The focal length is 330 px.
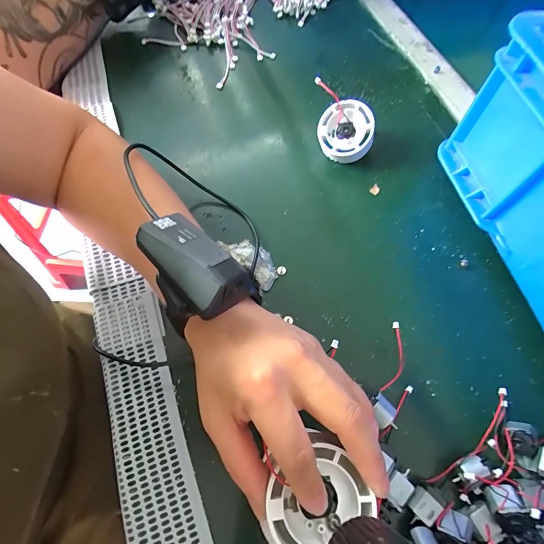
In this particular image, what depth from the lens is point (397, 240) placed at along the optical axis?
1.047 ft

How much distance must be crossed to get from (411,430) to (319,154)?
277 mm

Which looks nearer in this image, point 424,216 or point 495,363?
point 495,363

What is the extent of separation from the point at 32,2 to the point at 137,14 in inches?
5.85

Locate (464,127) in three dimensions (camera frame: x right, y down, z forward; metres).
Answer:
(0.174, -0.131, 0.300)

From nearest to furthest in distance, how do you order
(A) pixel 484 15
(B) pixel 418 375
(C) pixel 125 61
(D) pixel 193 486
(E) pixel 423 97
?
(D) pixel 193 486 < (B) pixel 418 375 < (E) pixel 423 97 < (C) pixel 125 61 < (A) pixel 484 15

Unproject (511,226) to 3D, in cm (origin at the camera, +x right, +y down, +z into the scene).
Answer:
(19.8, -3.7, 27.4)

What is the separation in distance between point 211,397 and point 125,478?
12.0 centimetres

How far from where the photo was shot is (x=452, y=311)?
0.289 meters

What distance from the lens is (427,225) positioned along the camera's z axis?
0.322 meters

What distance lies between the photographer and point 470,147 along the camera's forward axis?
11.77 inches

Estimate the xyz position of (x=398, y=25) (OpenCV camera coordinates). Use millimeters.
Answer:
(175, -340, 458)

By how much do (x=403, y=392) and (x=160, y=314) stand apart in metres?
0.210

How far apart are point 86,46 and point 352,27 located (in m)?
0.339

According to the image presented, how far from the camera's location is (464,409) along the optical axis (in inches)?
10.22

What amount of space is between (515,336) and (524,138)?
156 millimetres

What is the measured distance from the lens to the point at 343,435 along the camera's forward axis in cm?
16.2

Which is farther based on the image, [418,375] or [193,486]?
[418,375]

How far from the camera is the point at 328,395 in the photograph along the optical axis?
164 millimetres

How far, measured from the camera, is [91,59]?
415 millimetres

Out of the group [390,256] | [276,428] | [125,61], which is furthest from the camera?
[125,61]

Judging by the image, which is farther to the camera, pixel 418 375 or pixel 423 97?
pixel 423 97

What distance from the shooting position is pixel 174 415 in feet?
0.839
